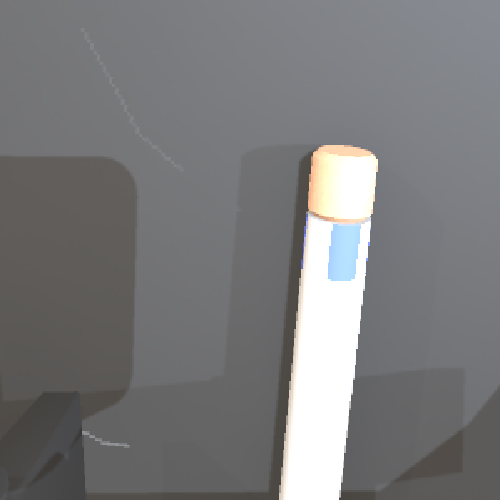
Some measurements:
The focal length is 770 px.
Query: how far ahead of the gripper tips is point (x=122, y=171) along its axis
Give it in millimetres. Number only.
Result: 12
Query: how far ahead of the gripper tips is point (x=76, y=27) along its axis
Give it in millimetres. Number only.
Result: 12
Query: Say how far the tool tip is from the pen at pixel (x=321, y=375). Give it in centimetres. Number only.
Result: 1.2
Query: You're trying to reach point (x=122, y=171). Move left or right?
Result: left
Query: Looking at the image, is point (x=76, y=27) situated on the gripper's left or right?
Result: left
